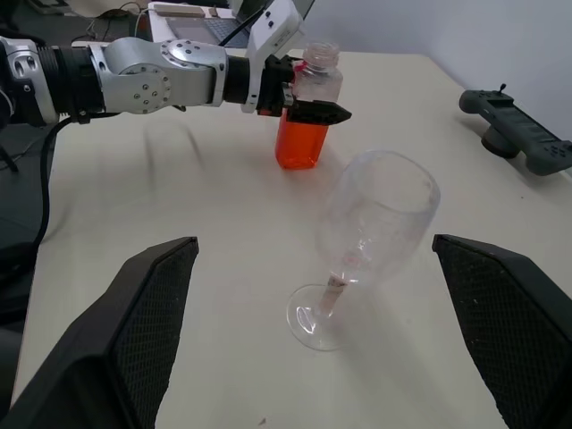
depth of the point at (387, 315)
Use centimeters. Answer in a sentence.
Its depth is about 34.0 cm.

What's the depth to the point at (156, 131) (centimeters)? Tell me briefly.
About 47.1 cm from the camera.

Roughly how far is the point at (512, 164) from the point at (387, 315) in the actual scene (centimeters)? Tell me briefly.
~42.4 cm

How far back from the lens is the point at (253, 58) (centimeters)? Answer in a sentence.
Its depth is about 36.1 cm.

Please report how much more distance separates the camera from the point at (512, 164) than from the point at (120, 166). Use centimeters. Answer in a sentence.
The point at (512, 164) sits 17.6 cm further back.

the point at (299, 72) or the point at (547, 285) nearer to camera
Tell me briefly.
Looks like the point at (547, 285).

